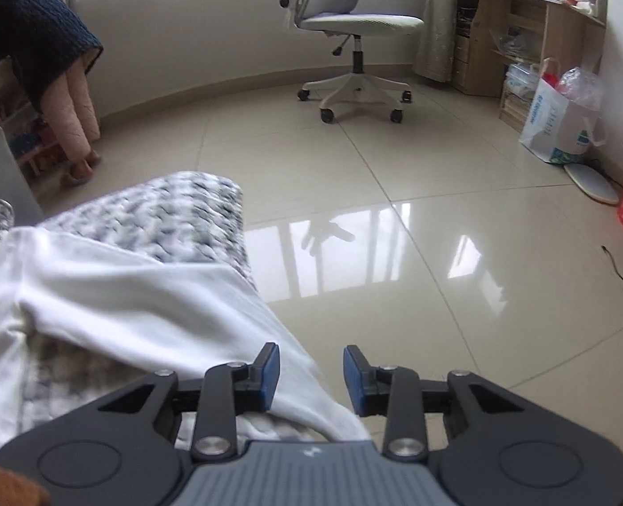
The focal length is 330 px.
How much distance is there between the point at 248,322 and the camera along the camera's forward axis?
0.207 m

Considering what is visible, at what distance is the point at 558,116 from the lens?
92.4cm

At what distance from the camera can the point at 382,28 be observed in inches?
40.46

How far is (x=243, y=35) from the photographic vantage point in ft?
5.139

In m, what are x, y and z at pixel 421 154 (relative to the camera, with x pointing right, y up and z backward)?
(0.395, 0.357, -1.108)

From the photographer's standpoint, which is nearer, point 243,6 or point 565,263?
point 565,263

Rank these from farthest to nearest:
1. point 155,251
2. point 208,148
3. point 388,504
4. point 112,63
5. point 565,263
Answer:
point 112,63 → point 208,148 → point 565,263 → point 155,251 → point 388,504

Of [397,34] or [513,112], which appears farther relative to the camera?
[513,112]

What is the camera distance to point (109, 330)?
0.176m

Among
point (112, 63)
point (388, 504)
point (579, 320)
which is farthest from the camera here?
point (112, 63)

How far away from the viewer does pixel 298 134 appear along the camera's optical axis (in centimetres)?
127.2

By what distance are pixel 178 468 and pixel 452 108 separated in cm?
177.3

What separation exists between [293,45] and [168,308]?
192.3 centimetres

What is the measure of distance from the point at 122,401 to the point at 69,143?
4.999ft

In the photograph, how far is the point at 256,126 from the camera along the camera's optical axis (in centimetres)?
137.0

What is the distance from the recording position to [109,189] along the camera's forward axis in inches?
45.09

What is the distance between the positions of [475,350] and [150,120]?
1891mm

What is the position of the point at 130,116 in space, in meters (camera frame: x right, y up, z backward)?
(-1.118, 0.868, -1.706)

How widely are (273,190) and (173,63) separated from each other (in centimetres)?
129.2

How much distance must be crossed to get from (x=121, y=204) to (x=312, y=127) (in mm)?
1134

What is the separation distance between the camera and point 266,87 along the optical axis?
1784 millimetres

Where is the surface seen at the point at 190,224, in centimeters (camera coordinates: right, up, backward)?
(-10.5, 2.5, -27.4)
